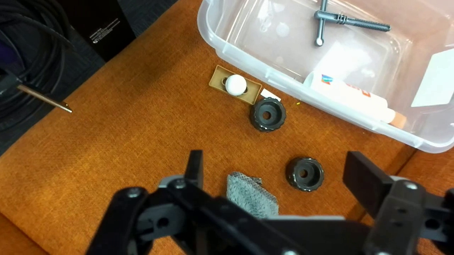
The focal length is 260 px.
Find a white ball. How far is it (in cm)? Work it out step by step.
Position in the image: (236, 85)
Edge pixels: (224, 85), (246, 85)
Span in pixels = 246 - 224 = 22 px
True span: about 3.7 cm
Distance from the camera = focal length * true span / span in pixels = 260 * 3.7 / 22 = 43.7 cm
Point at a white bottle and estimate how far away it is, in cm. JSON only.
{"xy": [349, 95], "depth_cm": 42.4}
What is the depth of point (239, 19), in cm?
46.9
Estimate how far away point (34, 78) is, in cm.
28.4
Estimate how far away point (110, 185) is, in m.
0.422
